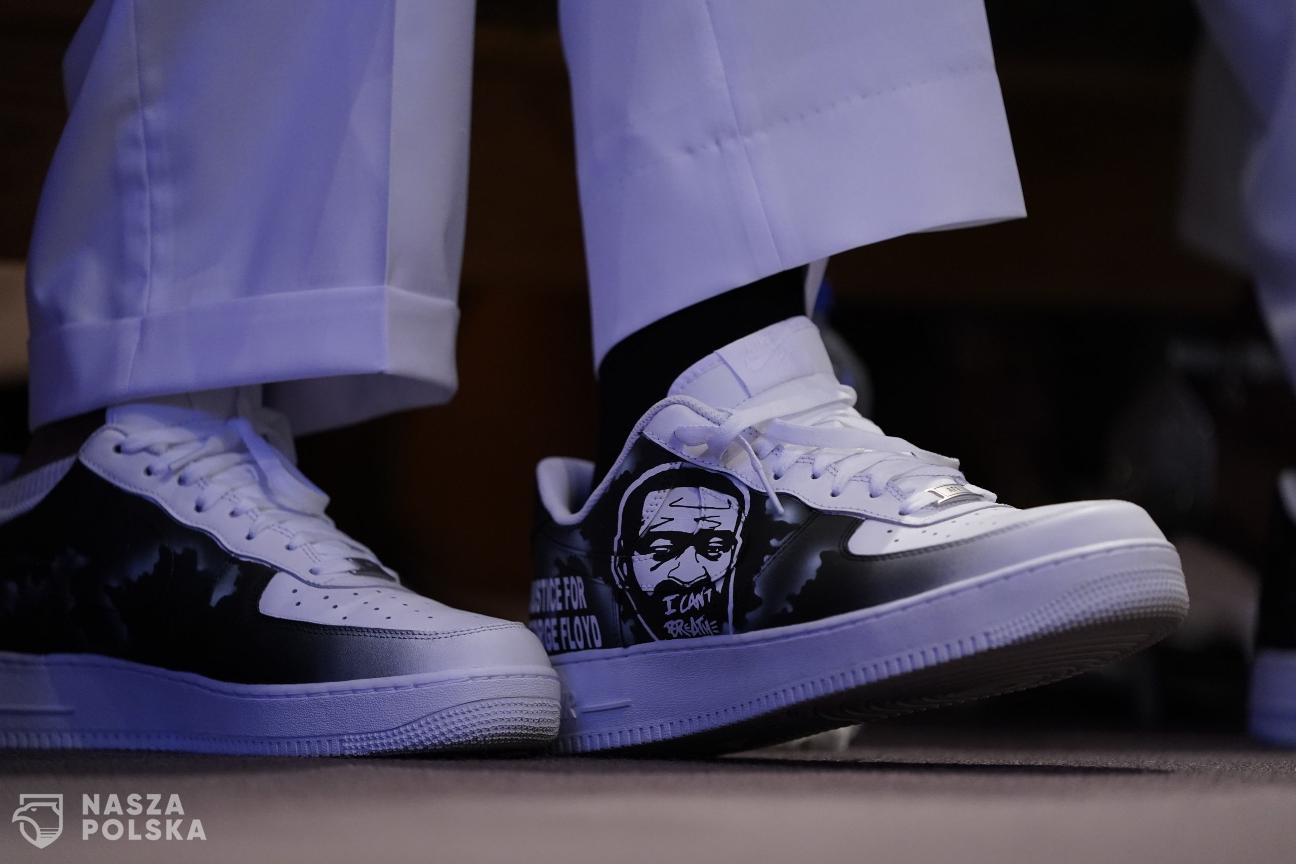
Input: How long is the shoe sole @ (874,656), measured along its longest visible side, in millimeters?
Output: 276
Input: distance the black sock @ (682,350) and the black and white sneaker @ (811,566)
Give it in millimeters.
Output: 143
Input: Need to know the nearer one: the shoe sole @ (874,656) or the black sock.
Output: shoe sole
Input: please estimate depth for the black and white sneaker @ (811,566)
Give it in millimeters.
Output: 730
